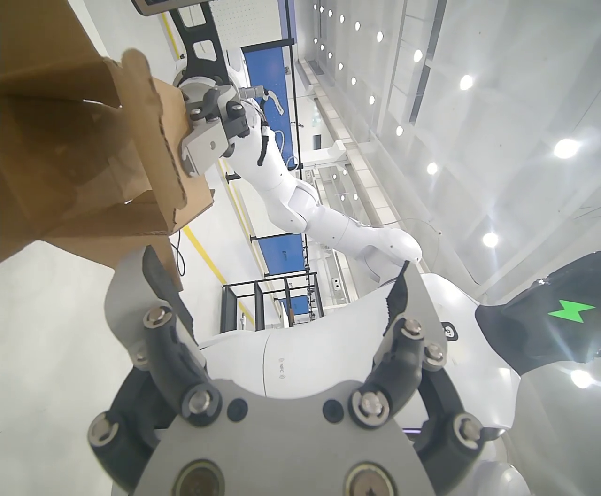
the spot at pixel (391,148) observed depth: 215.4 inches
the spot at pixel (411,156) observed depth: 194.8 inches
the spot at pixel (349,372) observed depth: 15.4 inches
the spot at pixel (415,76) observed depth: 168.6 inches
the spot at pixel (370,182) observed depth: 235.2 inches
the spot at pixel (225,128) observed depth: 6.6 inches
